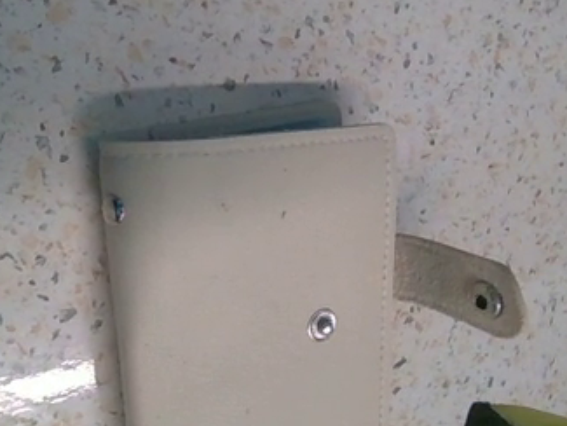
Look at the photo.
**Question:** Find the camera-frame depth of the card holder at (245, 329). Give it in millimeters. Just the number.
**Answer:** 169

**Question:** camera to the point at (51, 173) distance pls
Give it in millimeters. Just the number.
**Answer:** 151

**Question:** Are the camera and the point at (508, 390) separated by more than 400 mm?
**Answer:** nope

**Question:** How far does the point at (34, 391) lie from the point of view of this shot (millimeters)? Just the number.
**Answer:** 157

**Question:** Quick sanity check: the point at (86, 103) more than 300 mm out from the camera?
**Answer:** nope

